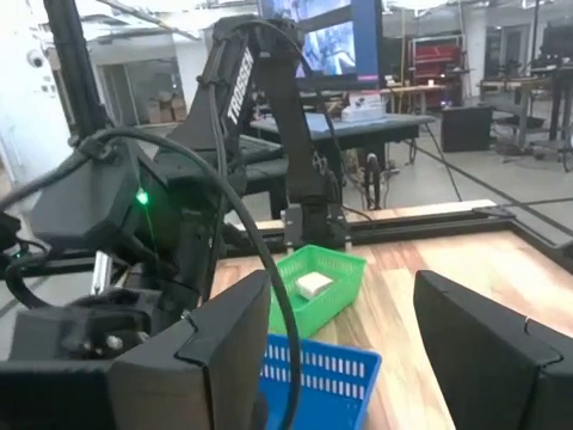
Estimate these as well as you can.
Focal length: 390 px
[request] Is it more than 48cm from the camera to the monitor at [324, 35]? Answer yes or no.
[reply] Yes
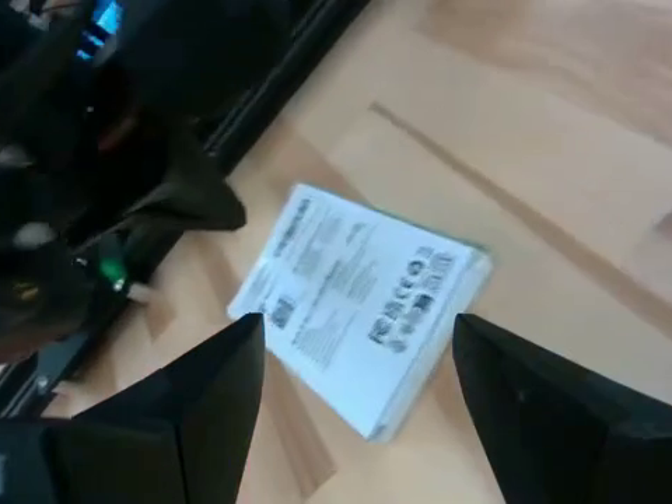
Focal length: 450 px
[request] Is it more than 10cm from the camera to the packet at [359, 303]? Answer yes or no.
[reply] Yes
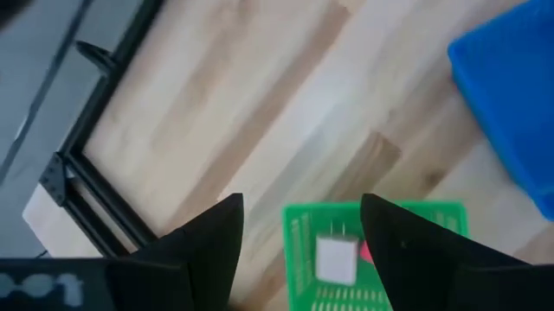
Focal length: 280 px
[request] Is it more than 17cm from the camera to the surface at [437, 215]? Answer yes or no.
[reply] Yes
